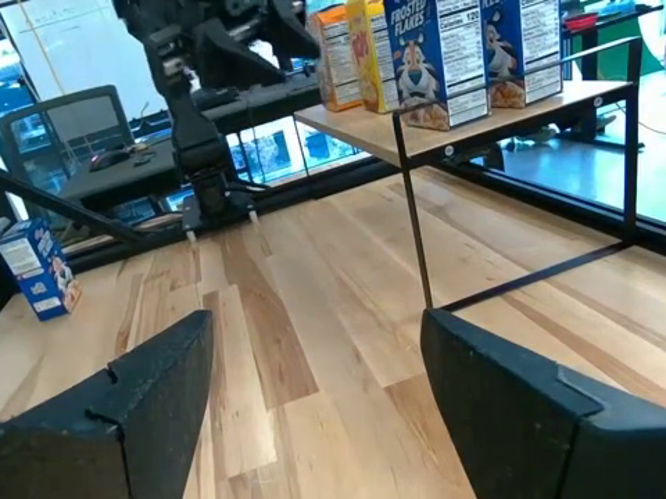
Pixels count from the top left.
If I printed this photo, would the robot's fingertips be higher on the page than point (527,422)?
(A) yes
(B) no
A
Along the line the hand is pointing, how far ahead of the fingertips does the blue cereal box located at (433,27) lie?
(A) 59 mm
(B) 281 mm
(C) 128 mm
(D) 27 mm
B
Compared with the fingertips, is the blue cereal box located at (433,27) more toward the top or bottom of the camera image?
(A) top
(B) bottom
A
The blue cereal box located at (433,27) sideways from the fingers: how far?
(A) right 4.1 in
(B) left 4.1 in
A
